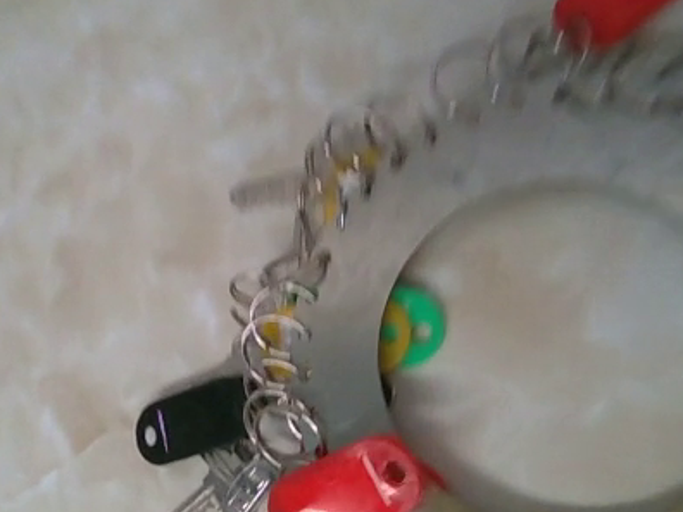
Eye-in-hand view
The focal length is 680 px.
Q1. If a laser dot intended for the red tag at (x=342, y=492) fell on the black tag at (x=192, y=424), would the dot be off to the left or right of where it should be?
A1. left

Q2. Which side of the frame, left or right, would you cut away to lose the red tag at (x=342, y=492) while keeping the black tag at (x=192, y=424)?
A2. right

